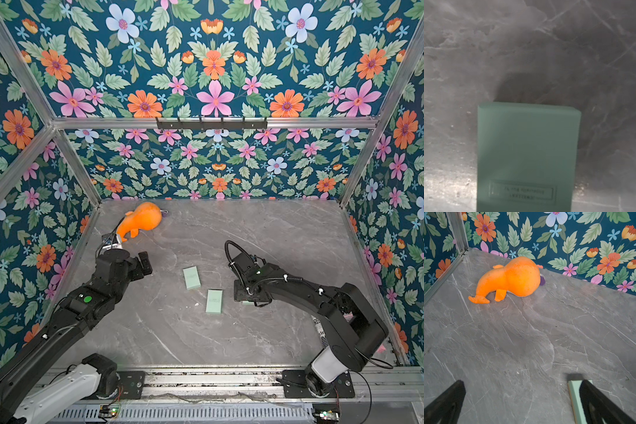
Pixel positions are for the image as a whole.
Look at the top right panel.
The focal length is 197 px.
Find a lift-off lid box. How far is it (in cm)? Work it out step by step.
Pixel: (524, 181)
Endpoints: (477, 179), (573, 188)
Apparent span = √((573 − 477)² + (188 − 179)²) = 96 px
True span ≈ 4.8 cm
Depth = focal length × true span / apparent span = 197 × 4.8 / 96 = 9.8 cm
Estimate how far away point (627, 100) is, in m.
0.12
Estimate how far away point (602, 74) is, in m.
0.12
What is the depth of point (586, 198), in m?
0.13
